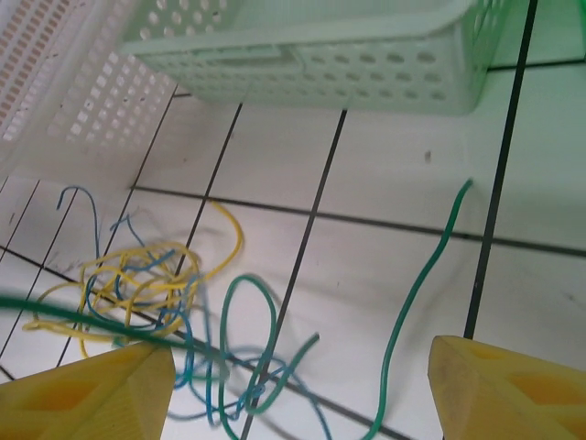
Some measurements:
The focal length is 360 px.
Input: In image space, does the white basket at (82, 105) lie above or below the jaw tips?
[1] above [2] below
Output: [1]
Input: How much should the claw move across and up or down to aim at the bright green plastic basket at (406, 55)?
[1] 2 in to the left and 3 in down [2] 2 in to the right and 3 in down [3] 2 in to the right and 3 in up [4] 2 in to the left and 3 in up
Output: [3]
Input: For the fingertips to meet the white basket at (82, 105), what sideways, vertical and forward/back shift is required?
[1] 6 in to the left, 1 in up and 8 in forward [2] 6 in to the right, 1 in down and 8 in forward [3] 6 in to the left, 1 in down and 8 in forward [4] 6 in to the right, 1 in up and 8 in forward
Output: [1]
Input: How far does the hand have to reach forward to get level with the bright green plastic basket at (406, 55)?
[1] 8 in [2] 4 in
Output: [2]
